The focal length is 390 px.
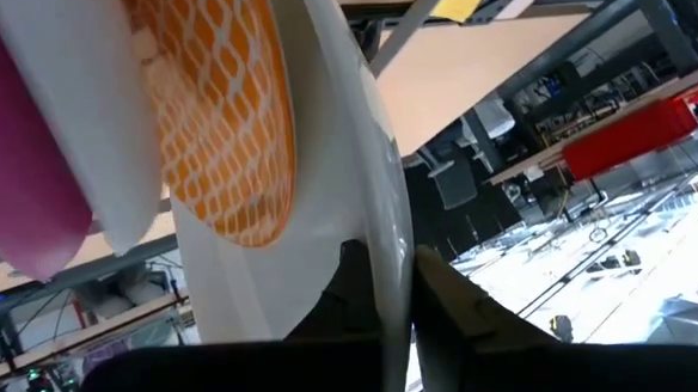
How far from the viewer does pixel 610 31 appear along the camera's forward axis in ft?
8.397

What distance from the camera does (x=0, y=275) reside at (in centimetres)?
77.6

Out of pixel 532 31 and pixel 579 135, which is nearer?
pixel 532 31

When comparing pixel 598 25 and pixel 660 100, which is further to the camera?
pixel 598 25

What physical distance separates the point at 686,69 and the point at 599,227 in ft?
10.394

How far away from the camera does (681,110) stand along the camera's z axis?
1783 mm

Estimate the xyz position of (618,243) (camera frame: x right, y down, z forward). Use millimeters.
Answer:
(3065, 537, 4227)

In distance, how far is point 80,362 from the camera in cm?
199.6

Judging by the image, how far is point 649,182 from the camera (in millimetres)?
4418

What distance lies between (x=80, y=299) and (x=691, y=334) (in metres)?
4.596

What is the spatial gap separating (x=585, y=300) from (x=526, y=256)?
746mm

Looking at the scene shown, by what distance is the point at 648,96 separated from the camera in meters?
1.811

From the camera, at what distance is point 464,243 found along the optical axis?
4109mm

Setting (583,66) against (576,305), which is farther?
(576,305)

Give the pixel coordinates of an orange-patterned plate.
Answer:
(219, 126)

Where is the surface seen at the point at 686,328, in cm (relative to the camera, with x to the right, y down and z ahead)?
(292.8, 114.7, 318.2)

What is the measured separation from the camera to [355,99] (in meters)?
0.076

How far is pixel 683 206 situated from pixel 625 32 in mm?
2746
